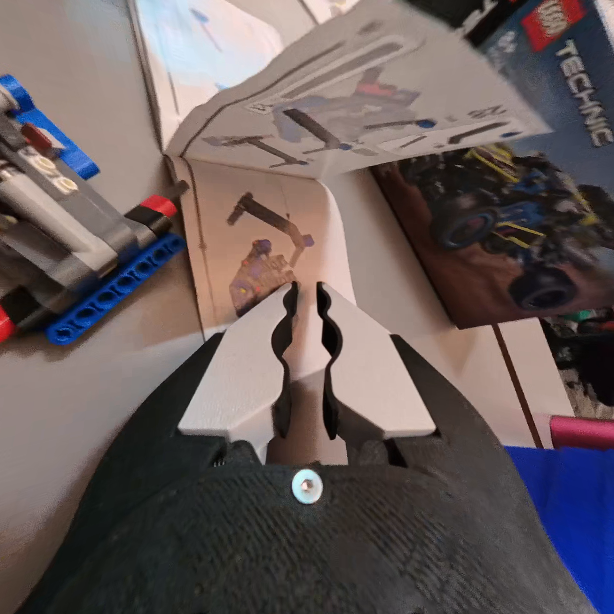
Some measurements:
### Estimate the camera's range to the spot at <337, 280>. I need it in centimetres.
About 18.0 cm.

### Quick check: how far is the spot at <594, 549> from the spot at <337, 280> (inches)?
About 8.0 in.

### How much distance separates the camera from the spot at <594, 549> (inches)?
About 5.4 in.

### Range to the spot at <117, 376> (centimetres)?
About 10.2 cm.

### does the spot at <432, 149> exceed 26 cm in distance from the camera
No.

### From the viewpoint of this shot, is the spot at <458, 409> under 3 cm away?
No.

